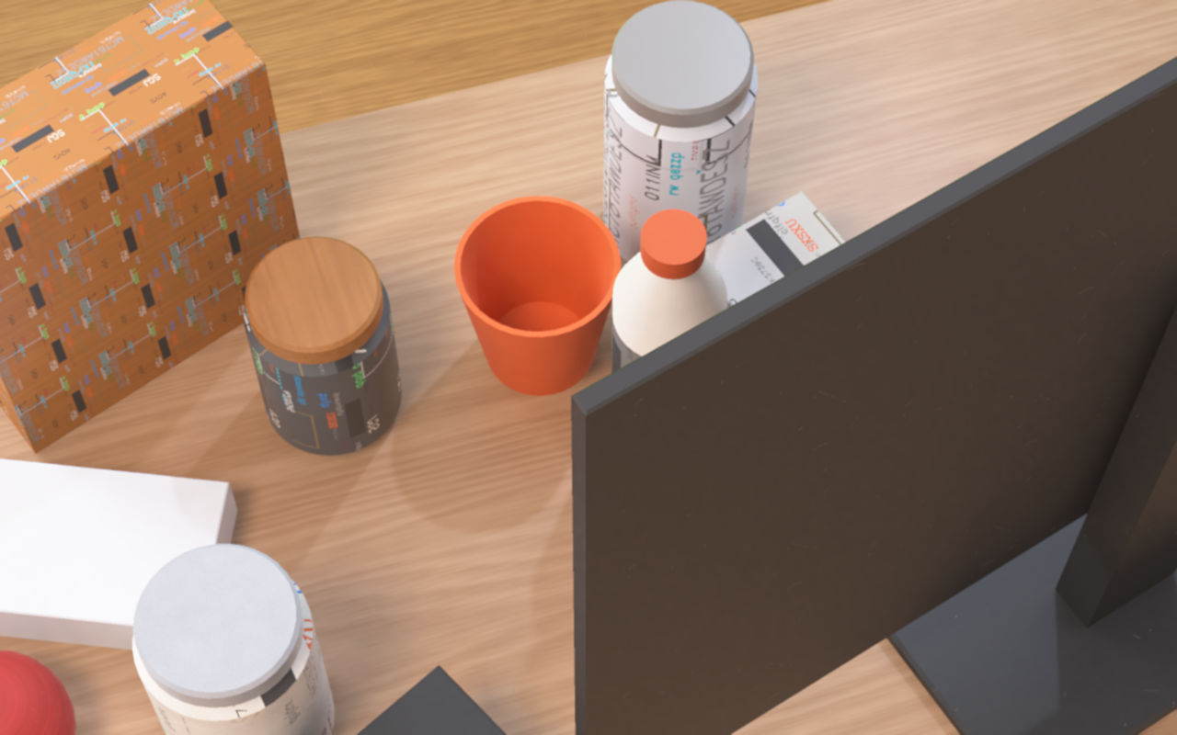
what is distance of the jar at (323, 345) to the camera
Estimated at 1093 millimetres.

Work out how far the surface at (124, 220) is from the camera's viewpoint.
About 1087 millimetres.

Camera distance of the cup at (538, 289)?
Depth: 1219 millimetres.

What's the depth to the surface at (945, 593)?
That's 1039 millimetres.

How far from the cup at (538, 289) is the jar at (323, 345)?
About 163 millimetres.

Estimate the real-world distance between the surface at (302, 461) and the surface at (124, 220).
Estimated: 169 millimetres.

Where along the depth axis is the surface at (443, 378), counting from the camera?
Its depth is about 1209 millimetres.

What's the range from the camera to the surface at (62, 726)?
Looks like 1065 millimetres.

